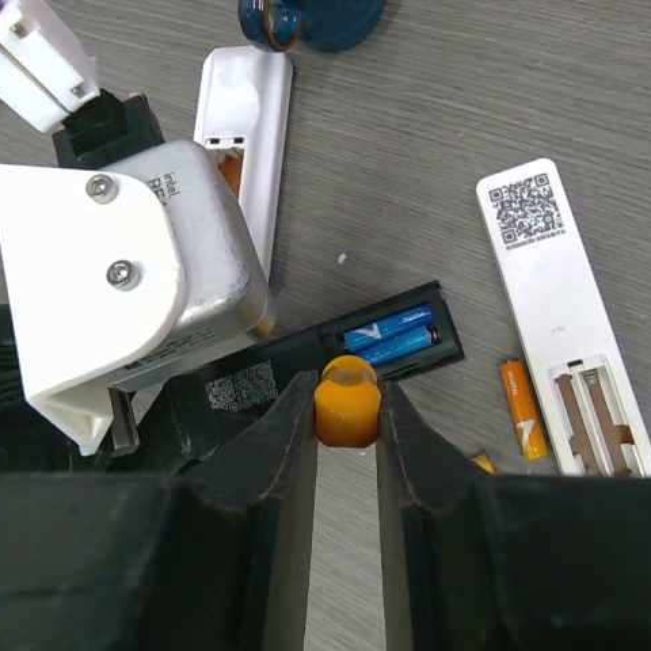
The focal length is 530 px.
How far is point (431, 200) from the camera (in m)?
0.26
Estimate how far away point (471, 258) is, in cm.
25.0
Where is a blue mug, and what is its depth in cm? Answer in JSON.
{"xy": [330, 26], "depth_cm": 24.8}
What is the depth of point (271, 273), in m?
0.28
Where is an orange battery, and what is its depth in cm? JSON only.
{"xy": [522, 403], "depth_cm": 22.7}
